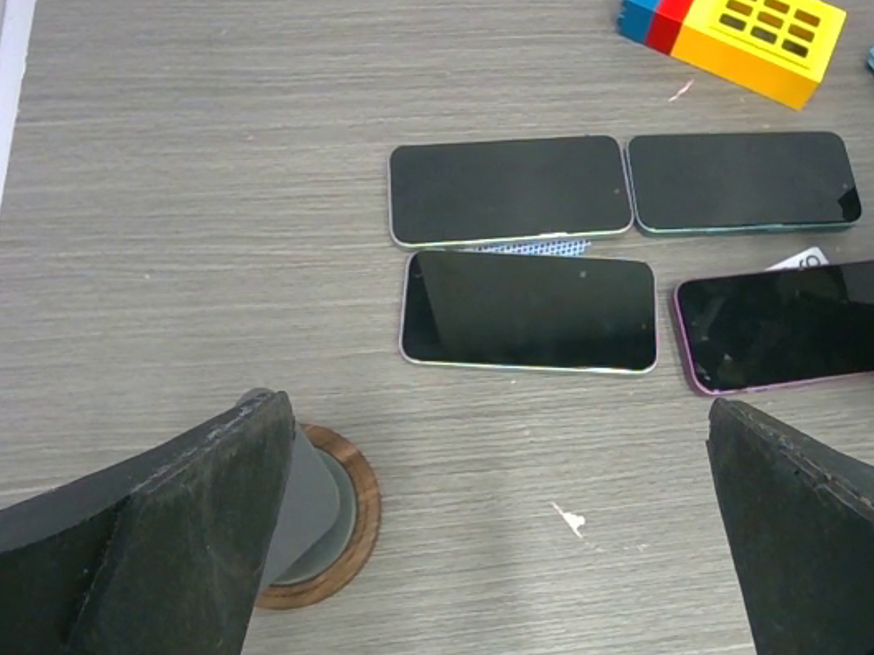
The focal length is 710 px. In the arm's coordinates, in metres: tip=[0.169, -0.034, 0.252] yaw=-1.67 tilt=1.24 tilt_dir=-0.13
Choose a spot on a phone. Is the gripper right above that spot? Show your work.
Phone: pixel (503, 312)
Going straight down, the gripper lands at: (468, 522)
Gap right in the picture ≈ 0.019 m
Gap up in the picture ≈ 0.116 m
Picture right, in the arm's axes = (cos(yaw), sin(yaw)) = (cos(-1.67), sin(-1.67)) = (-0.099, -0.995)
Picture up, in the arm's axes = (-sin(yaw), cos(yaw)) = (0.995, -0.099)
Move = gap right · picture right + gap up · picture up = 0.019 · (-0.099, -0.995) + 0.116 · (0.995, -0.099) = (0.114, -0.030) m
Target = tip + move = (0.169, -0.034) + (0.114, -0.030) = (0.283, -0.064) m
Length of the move = √(0.114² + (-0.030)²) = 0.118 m
Lined up (within 0.02 m)? 0.118 ≥ 0.02, so no
